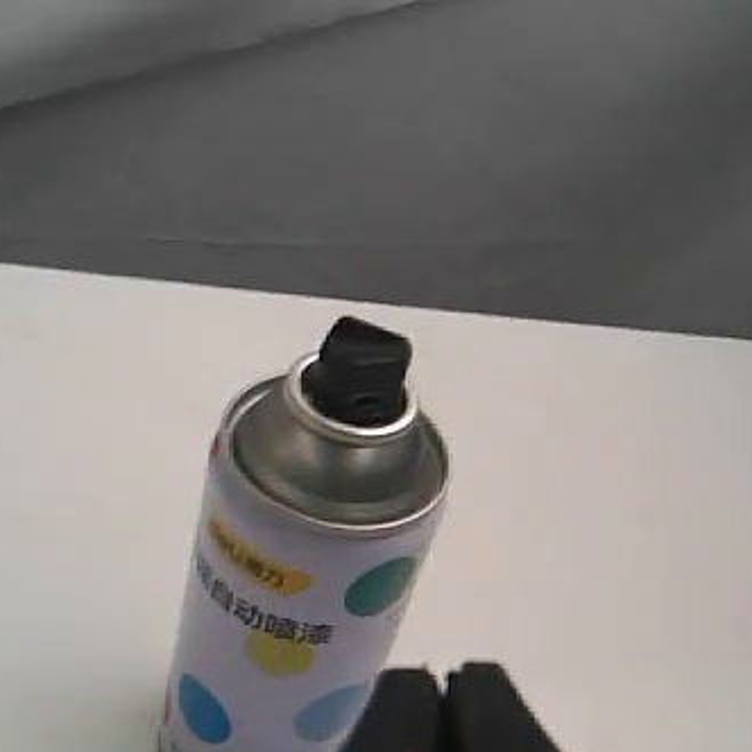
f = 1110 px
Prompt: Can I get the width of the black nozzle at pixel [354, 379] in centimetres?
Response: 2.0

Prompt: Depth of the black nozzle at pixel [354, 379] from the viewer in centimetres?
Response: 24.7

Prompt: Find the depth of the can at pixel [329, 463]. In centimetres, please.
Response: 25.1

